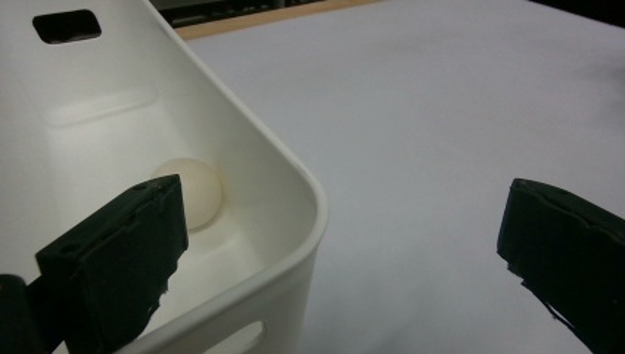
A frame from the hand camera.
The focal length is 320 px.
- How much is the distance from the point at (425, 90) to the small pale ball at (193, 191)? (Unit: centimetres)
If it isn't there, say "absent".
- 24.8 centimeters
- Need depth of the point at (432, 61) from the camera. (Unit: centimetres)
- 36.9 centimeters
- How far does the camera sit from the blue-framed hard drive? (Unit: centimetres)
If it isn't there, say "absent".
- absent
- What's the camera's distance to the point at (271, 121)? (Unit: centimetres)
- 27.3 centimeters
